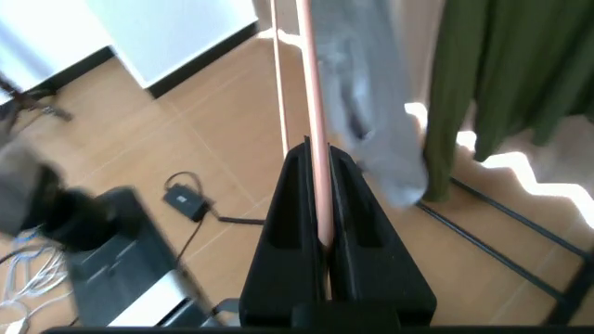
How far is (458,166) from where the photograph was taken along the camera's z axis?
1.047 m

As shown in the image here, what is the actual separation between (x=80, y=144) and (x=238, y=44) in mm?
1133

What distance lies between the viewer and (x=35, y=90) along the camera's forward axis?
2183mm

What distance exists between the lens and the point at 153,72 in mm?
1918

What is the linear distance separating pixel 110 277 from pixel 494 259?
963 millimetres

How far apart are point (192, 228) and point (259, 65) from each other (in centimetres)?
97.6

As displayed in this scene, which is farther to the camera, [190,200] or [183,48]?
[183,48]

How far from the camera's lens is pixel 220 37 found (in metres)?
1.995

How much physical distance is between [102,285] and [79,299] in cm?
3.5

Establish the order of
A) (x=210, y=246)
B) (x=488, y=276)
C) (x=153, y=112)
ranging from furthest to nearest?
(x=153, y=112) > (x=210, y=246) > (x=488, y=276)

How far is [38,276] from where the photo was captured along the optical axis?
4.311 ft

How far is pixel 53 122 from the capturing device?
201.7 cm

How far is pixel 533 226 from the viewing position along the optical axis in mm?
877

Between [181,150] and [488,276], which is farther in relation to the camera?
[181,150]

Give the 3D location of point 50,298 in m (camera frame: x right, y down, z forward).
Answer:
(-1.021, 0.554, 1.246)

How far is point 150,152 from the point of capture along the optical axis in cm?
159.7

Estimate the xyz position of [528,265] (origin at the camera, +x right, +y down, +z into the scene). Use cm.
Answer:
(65.8, 28.1, 83.9)

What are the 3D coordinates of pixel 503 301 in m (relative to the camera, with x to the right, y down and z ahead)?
(0.573, 0.371, 0.818)

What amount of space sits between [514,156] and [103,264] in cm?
117.5

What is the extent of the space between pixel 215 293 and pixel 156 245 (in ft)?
2.370

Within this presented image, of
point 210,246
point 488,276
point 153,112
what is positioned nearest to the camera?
point 488,276

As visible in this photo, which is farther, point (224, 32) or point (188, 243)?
point (224, 32)

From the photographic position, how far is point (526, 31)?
1.681 ft
